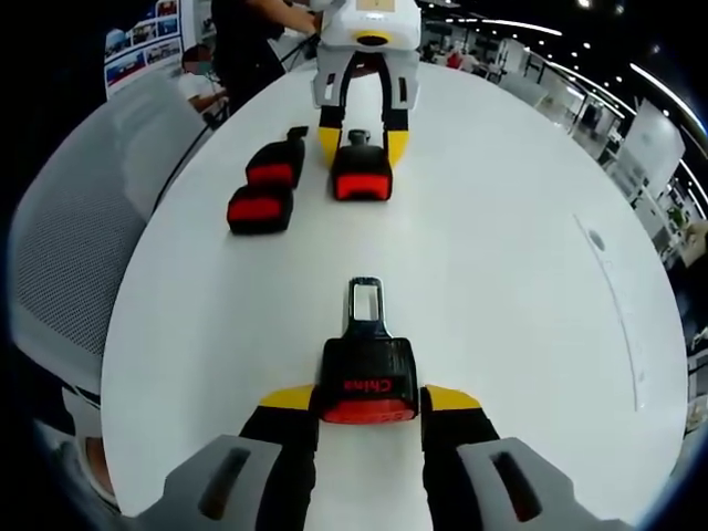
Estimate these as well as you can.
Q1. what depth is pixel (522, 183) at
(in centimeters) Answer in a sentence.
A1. From the lens, pixel (522, 183) is about 26.1 cm away.

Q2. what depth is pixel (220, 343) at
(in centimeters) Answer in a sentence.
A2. From the lens, pixel (220, 343) is about 13.3 cm away.

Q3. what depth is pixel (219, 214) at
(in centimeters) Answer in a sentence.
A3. From the lens, pixel (219, 214) is about 19.4 cm away.

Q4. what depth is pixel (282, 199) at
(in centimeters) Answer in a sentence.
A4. From the lens, pixel (282, 199) is about 16.7 cm away.

